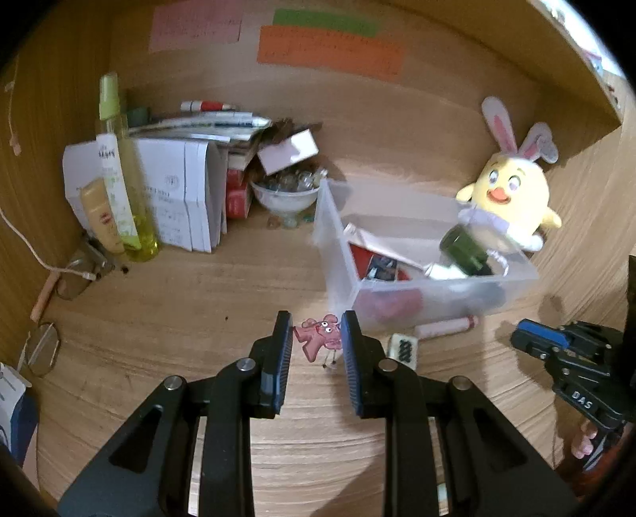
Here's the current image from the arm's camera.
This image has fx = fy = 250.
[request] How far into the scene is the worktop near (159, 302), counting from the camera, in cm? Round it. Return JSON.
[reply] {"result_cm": 21}
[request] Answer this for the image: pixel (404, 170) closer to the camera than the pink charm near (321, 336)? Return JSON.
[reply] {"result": false}
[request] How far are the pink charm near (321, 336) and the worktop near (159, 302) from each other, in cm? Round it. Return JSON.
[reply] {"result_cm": 18}
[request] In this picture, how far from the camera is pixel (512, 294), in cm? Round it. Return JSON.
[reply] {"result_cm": 23}
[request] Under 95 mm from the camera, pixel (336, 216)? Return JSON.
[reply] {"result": false}
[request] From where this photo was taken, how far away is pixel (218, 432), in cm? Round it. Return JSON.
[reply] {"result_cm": 4}
